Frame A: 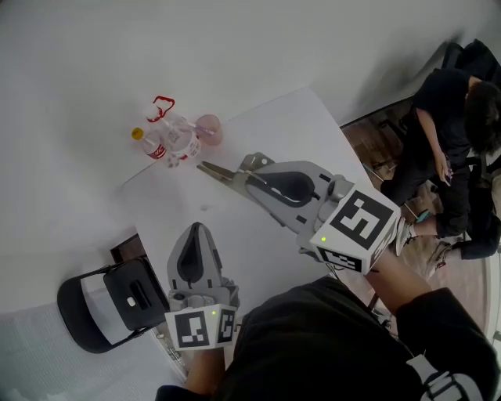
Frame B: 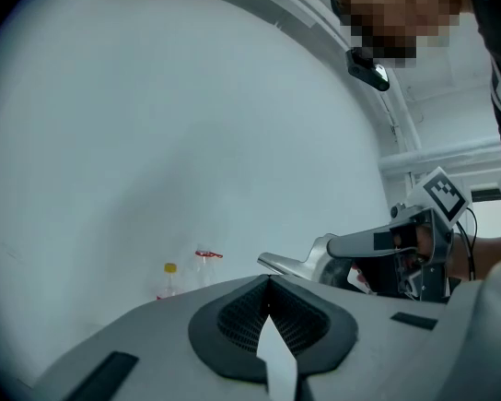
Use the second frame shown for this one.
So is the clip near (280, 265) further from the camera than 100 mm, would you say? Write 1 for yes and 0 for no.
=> 1
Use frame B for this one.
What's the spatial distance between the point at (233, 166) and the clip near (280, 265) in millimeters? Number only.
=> 345
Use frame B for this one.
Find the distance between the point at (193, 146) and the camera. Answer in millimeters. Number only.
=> 393
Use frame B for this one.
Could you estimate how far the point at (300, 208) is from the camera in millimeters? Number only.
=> 559
